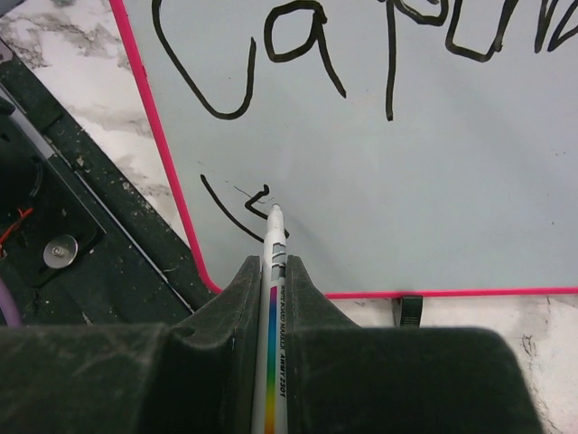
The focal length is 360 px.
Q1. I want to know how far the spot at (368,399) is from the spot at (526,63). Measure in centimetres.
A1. 17.4 centimetres

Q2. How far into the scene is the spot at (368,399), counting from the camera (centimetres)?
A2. 3.4 centimetres

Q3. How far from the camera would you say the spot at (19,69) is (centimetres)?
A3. 39.3 centimetres

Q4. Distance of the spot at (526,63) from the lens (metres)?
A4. 0.153 metres

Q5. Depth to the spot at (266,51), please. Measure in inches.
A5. 6.1 inches

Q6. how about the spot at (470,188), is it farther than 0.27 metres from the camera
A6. no

